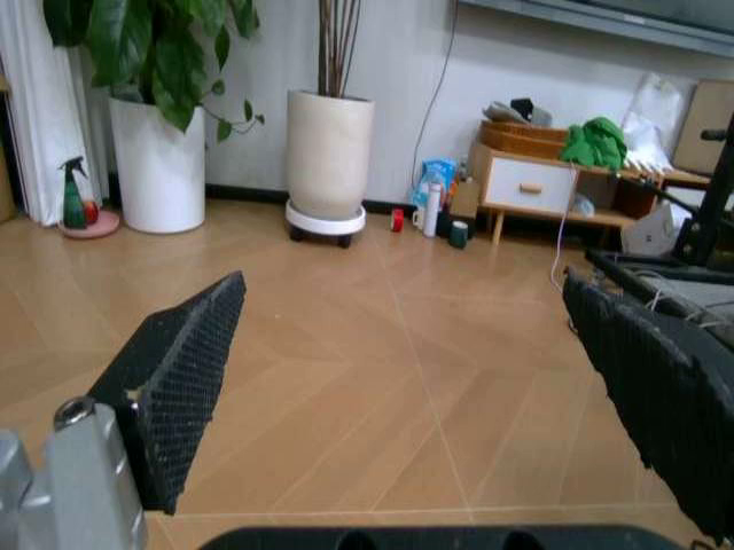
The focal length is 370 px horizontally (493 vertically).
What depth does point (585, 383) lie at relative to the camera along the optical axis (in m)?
1.17

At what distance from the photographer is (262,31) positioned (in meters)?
1.91

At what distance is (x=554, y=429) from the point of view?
990 millimetres

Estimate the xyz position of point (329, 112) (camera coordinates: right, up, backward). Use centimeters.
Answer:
(-14.5, 51.5, -154.9)

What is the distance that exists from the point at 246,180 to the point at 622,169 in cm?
206.6

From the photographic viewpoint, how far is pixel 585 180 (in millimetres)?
2176

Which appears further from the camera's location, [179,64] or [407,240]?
[407,240]

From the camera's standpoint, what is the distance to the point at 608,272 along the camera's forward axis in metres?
1.54

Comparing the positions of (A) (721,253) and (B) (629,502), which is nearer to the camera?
(B) (629,502)

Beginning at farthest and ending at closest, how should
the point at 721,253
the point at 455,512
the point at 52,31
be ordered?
the point at 721,253, the point at 52,31, the point at 455,512

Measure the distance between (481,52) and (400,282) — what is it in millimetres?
1178

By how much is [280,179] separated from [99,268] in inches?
39.99

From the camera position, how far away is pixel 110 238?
1528mm

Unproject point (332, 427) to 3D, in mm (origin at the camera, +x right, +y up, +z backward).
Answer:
(-78, -273, -892)

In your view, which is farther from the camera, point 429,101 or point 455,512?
point 429,101

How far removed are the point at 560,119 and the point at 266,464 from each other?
2.20m

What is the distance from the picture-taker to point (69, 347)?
39.05 inches

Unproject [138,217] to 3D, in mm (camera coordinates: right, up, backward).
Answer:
(-986, 195, -1603)

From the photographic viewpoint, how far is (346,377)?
1044 millimetres

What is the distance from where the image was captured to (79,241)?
147.9cm

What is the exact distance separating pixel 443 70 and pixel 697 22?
55.80 inches

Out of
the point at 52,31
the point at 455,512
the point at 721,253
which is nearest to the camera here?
the point at 455,512

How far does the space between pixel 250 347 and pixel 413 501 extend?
57.6 centimetres
